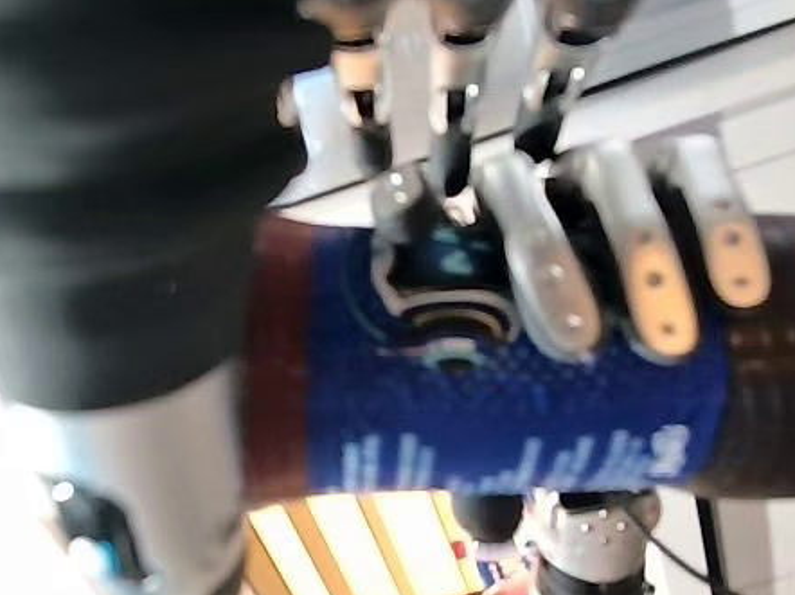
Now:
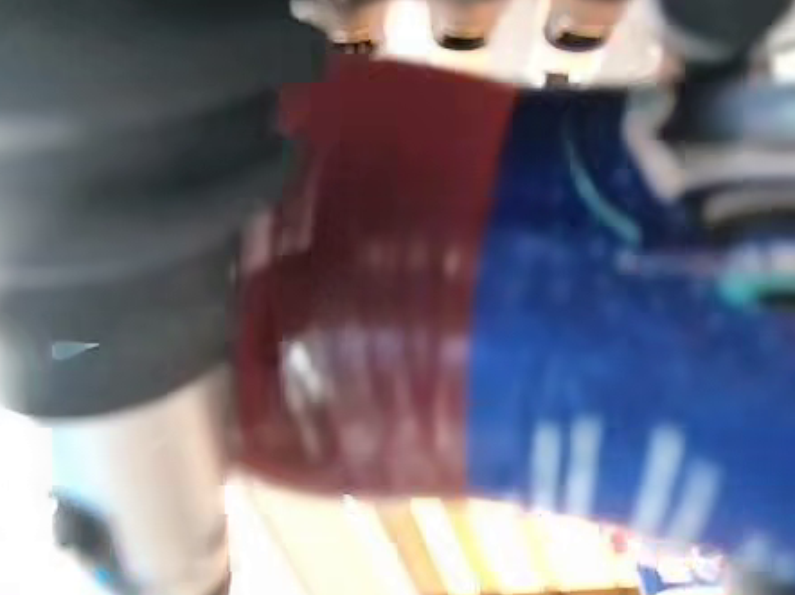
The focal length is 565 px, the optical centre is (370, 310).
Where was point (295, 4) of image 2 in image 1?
on the gripper
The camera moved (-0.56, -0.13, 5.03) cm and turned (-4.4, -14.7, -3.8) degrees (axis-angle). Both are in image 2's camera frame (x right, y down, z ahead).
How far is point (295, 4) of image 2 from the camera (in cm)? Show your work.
Same point in image 1: it moves with the camera, so can't triangulate
Depth ≈ 5.3 cm
